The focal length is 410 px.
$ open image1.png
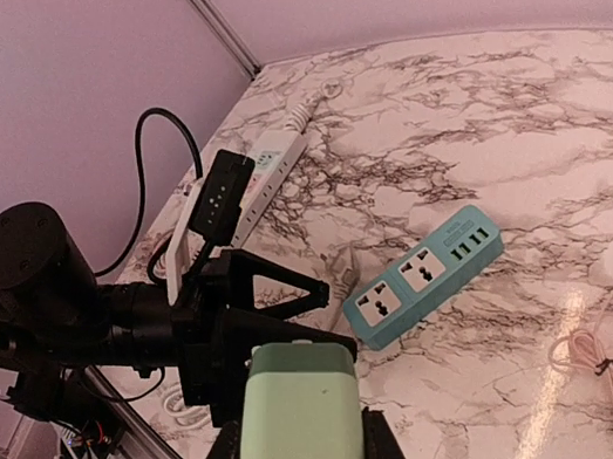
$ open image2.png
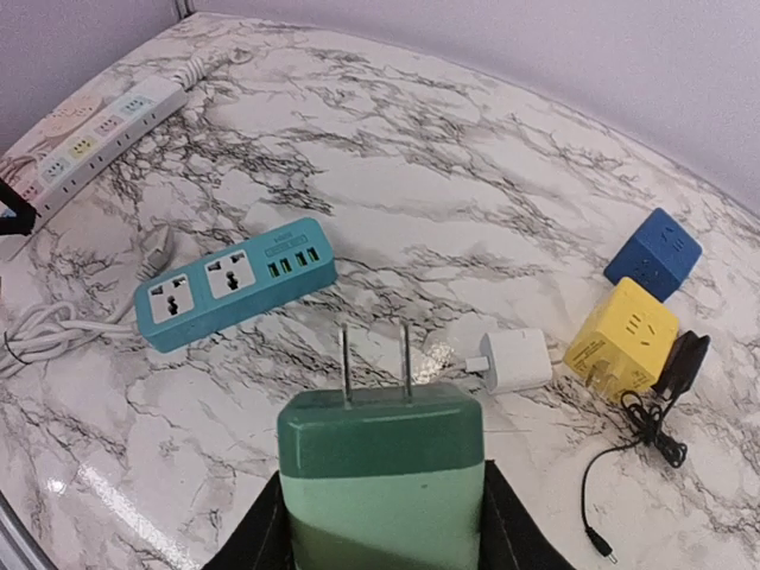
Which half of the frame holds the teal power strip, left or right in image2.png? Left
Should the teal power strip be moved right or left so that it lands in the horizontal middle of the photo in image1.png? Left
